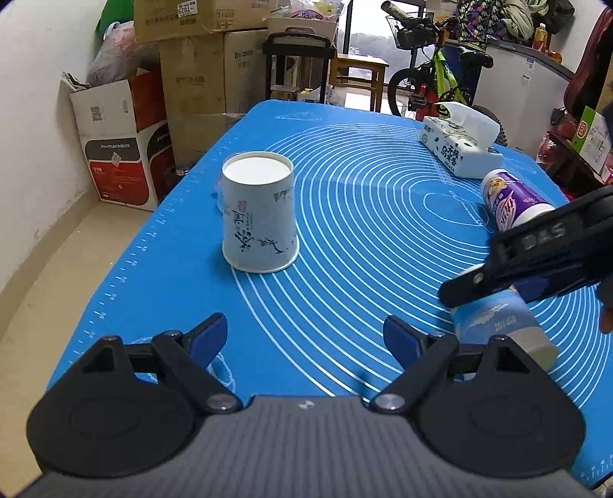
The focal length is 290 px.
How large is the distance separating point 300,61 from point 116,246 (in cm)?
123.7

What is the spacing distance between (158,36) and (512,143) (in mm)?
1539

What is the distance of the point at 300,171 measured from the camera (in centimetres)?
33.9

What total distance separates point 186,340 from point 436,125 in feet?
1.499

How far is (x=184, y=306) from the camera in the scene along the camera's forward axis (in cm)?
19.5

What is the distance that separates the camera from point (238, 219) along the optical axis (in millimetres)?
196

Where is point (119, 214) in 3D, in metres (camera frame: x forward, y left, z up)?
(0.939, 0.737, 0.140)

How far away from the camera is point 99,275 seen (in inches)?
28.85

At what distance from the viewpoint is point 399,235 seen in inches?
10.56

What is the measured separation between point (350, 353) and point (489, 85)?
185.6 cm

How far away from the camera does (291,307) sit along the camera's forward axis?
20.4cm

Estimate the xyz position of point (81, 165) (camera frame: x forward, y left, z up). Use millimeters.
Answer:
(837, 900, 336)

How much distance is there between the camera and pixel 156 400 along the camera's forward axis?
2.11 inches

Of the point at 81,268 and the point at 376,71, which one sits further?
the point at 376,71

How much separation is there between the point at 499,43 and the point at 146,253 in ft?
6.353

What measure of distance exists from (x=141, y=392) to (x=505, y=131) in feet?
5.444

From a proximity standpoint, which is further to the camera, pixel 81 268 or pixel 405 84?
pixel 405 84

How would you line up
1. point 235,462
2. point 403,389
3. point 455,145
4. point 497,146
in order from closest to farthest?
point 235,462, point 403,389, point 455,145, point 497,146

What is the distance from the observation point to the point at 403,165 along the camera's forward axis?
0.377 metres

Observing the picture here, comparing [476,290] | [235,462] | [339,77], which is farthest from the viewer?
[339,77]

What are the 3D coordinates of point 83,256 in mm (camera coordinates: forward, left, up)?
(775, 784, -24)

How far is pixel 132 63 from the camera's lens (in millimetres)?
636

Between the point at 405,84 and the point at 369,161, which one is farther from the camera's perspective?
the point at 405,84
